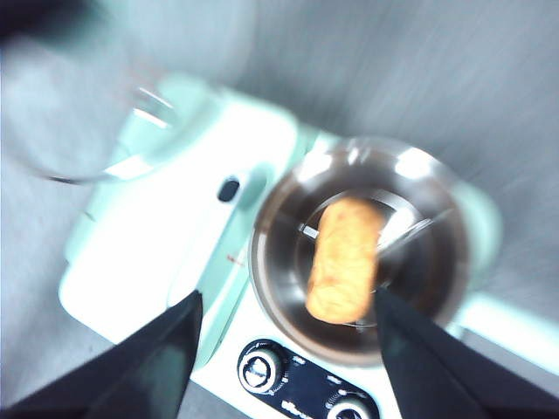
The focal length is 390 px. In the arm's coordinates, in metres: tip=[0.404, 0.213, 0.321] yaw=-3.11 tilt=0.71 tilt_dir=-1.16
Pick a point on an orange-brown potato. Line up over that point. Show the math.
Orange-brown potato: at (344, 264)
Spot straight below the gripper: (356, 313)
Gap right in the image ~ -0.005 m
Gap up in the image ~ 0.032 m
Image right, in the arm's axes = (cos(yaw), sin(yaw)) = (cos(-3.11), sin(-3.11)) = (-1.000, -0.032)
Image up, in the arm's axes = (-sin(yaw), cos(yaw)) = (0.032, -1.000)
Move = gap right * image right + gap up * image up = -0.005 * (-1.000, -0.032) + 0.032 * (0.032, -1.000) = (0.006, -0.032) m
Target = tip + move = (0.404, 0.213) + (0.006, -0.032) = (0.410, 0.181) m
Distance to move = sqrt(0.006**2 + (-0.032)**2) = 0.033 m
Lined up before moving (within 0.02 m)? 0.033 >= 0.02, so no
